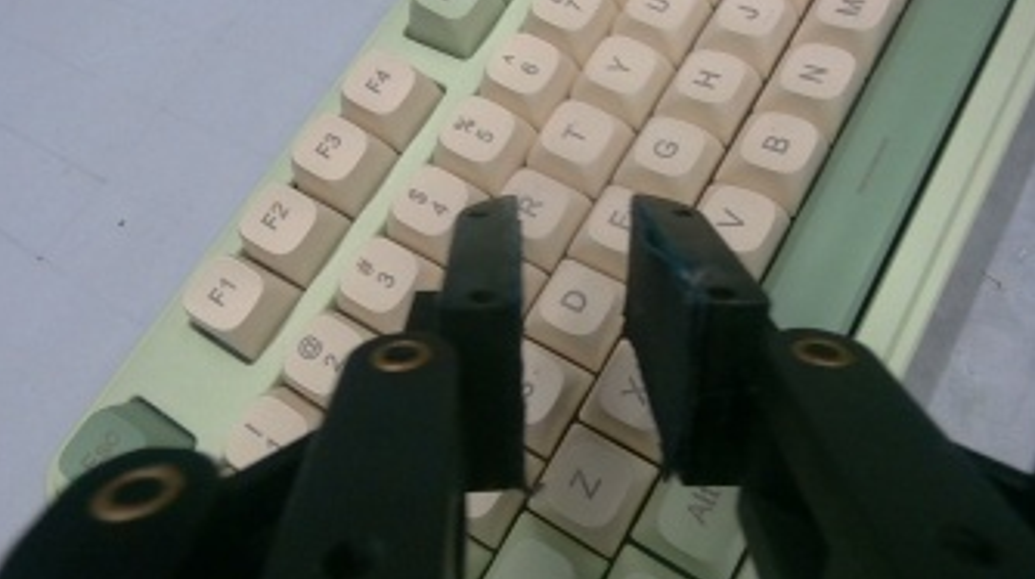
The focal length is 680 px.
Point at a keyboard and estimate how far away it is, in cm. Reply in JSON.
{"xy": [773, 72], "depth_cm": 14.6}
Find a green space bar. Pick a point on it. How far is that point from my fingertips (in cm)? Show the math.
Where the fingertips would meet: pixel (569, 268), depth ≈ 10.8 cm
Green space bar: pixel (878, 165), depth ≈ 12.8 cm
Forward = object depth − fingertip depth = 12.8 − 10.8 = 2.0 cm
Right of the fingertips ≈ 6.0 cm
Down from the fingertips ≈ -2.1 cm
Total distance = √(forward² + right² + down²) = √(2.0² + 6.0² + (-2.1)²) = 6.7 cm
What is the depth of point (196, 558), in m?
0.054
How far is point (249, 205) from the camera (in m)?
0.143
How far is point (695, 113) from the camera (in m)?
0.140
